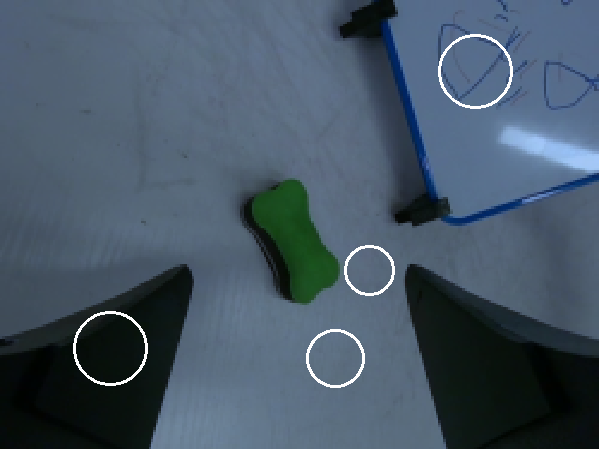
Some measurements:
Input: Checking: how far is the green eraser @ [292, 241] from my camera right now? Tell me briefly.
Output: Estimated at 0.216 m.
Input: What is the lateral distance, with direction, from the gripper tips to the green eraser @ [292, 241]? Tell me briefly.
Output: Looks like 0.004 m left.
